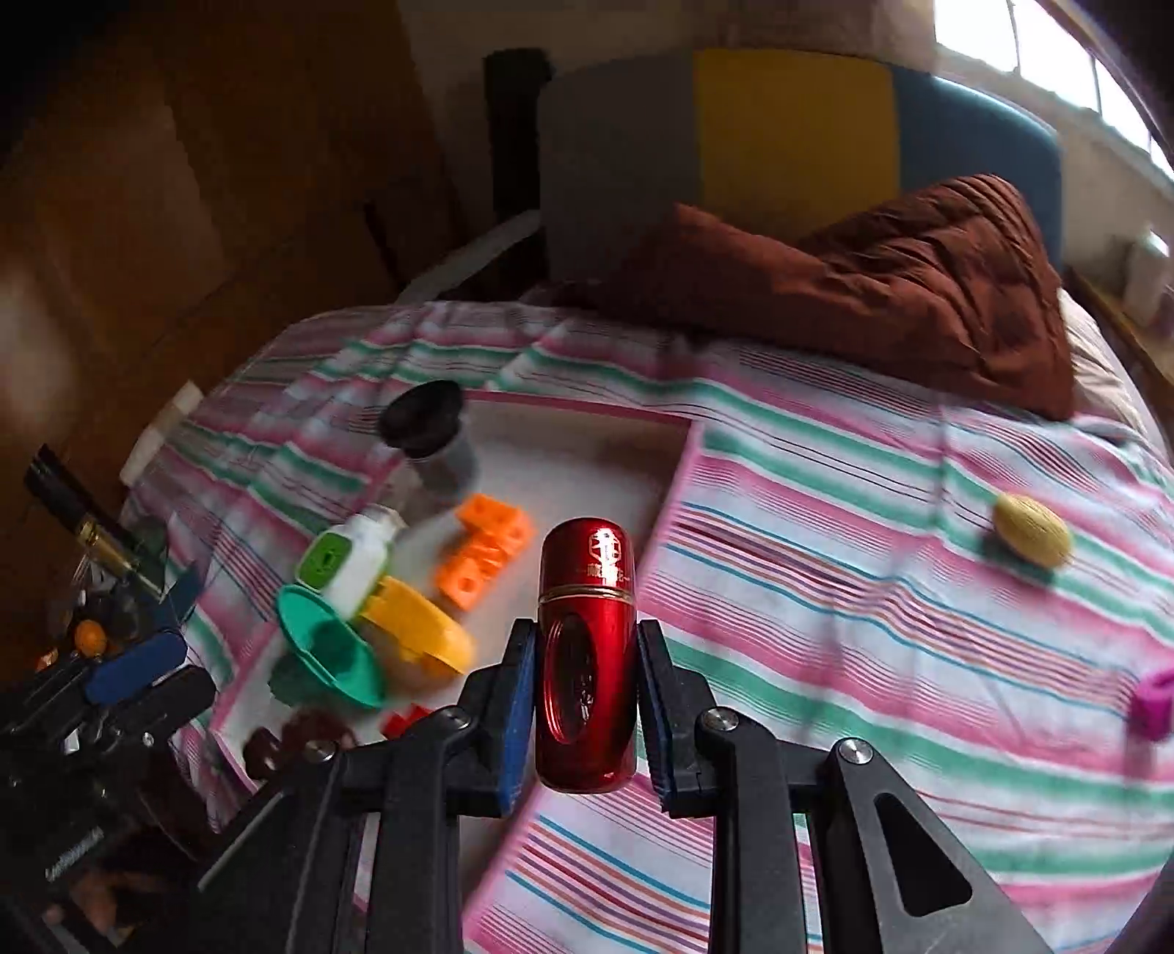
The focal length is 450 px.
Q: What's the minimum gripper opening that fits around the red canister at [588, 646]?
A: 2.3 cm
Q: What's the depth to the striped bed at [844, 624]?
A: 19.1 cm
Q: Estimate the distance from the camera to the red canister at [588, 646].
A: 10.4 cm
Q: How far off is the brown quilt at [881, 287] from the red canister at [588, 646]?
A: 35.2 cm
